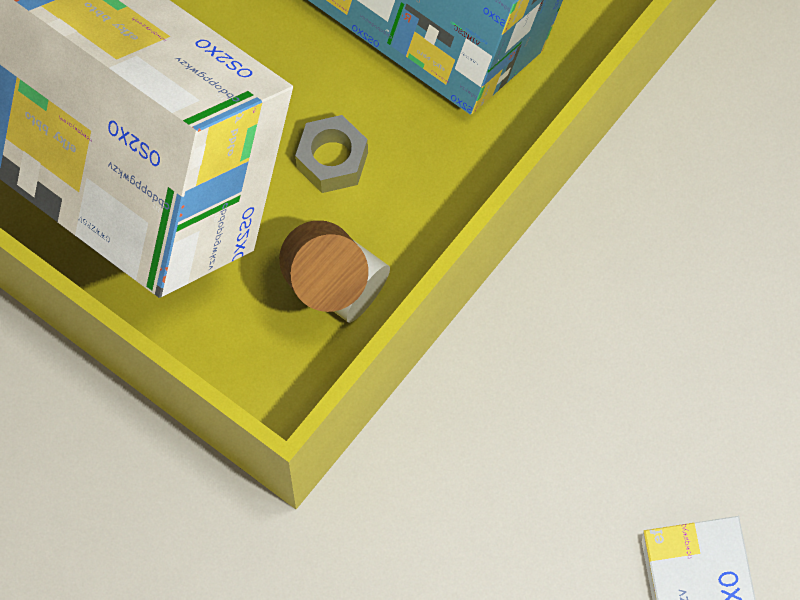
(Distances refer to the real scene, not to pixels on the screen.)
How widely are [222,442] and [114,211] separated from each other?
14.0cm

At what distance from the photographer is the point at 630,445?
5.423 feet

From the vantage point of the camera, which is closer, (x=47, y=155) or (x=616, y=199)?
(x=47, y=155)

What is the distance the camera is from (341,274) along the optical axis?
63.38 inches

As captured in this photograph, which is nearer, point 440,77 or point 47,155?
point 47,155

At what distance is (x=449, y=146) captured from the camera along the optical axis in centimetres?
170.7

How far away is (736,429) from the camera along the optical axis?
5.429 ft

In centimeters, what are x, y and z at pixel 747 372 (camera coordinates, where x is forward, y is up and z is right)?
(166.5, -3.6, 17.1)

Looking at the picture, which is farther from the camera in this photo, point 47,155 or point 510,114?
point 510,114

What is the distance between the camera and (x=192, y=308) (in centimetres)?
167.9

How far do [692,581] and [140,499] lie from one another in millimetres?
271

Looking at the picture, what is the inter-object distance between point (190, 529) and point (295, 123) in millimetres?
219

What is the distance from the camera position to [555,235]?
1692 mm

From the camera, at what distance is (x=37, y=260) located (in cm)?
161.2

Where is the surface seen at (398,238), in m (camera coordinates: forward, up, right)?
(1.690, 0.031, -0.001)

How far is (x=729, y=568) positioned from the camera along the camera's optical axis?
1608mm

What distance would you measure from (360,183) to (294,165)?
0.035 meters

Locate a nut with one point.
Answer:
[325, 135]
